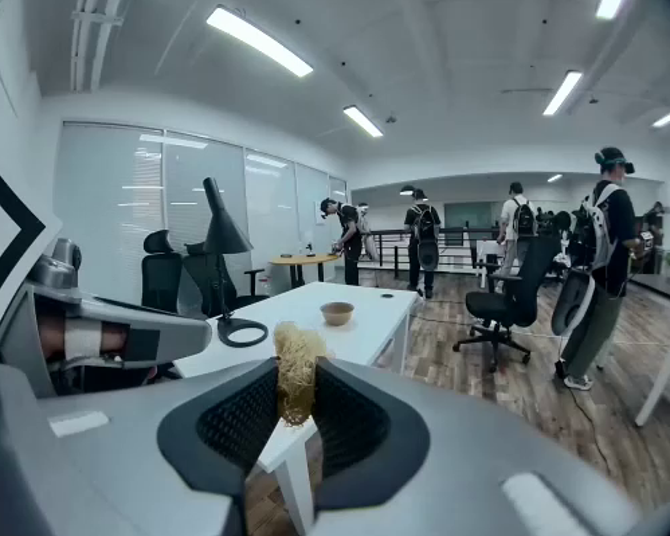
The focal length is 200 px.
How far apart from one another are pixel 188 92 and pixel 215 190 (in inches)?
98.10

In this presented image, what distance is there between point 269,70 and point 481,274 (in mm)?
5046

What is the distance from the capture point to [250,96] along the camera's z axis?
2266 millimetres

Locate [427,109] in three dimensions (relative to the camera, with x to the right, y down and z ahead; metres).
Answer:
(1.959, -3.100, 3.332)

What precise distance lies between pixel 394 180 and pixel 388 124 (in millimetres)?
1242

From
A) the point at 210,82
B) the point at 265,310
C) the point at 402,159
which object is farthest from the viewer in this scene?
the point at 402,159

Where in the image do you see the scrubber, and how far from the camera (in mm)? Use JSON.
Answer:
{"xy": [296, 372], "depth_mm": 93}

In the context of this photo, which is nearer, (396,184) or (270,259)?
(270,259)

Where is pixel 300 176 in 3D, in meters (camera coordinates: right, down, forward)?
(-0.585, -1.612, 3.346)

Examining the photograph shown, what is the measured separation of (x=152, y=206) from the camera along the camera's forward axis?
147.2 cm

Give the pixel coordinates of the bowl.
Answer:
(337, 313)

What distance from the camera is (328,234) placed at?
13.640 feet

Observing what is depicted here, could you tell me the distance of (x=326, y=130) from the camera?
3.679 metres

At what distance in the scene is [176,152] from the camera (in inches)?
63.06

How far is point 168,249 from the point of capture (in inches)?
46.72

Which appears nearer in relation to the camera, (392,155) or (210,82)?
(210,82)

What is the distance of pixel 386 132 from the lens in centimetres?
401.5

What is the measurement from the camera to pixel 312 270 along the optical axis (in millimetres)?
3642

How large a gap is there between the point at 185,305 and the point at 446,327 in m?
2.824
